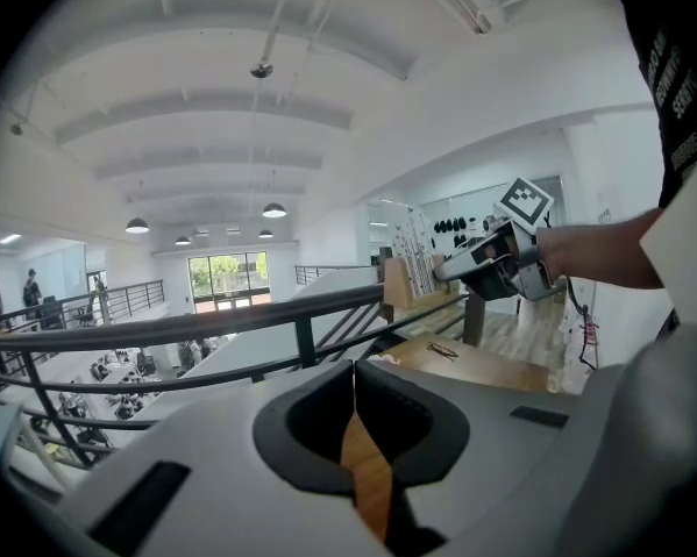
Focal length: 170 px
The 3D distance between the surface at <304, 183> and the surface at <407, 342> comes to 543 cm.
The distance from the camera to the surface at <261, 351> is 191 cm.
By my estimate, the surface at <304, 183> is 485 cm from the camera.
Measured from the camera, the surface at <287, 144> is 310 cm away.
In the real scene, the surface at <261, 351> and the surface at <318, 223> are separated by 376 cm, point to point.
Of the surface at <407, 342> and the surface at <318, 223>, the camera is farther from the surface at <318, 223>.
